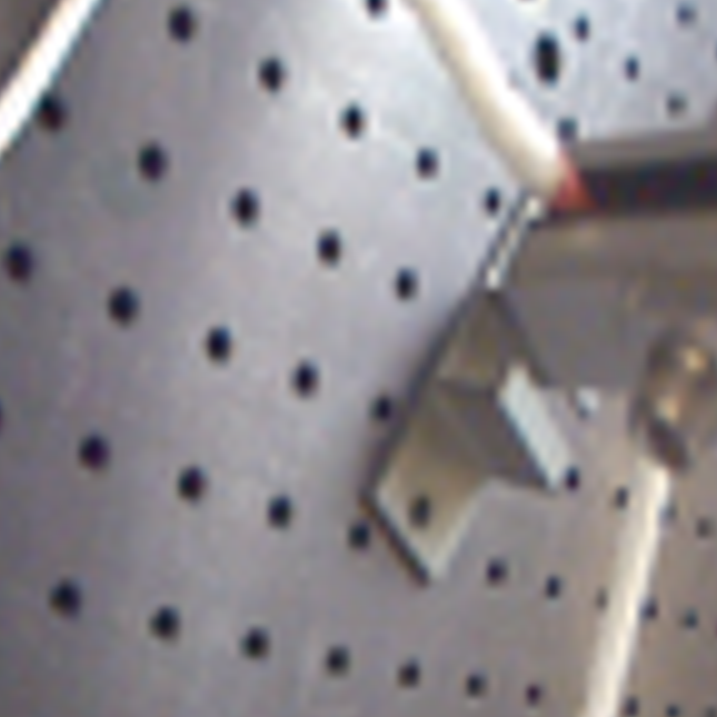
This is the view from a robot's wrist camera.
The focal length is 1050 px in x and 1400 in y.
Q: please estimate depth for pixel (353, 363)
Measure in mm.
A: ~258 millimetres
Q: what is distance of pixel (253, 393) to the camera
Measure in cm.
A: ~24.2 centimetres
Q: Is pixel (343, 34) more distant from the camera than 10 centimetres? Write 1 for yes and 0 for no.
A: 1
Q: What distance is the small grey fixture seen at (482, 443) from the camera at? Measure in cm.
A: ~27.4 centimetres
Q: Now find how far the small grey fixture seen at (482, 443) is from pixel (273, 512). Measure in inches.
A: ~2.3 inches
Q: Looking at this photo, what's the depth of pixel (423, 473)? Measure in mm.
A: ~269 millimetres
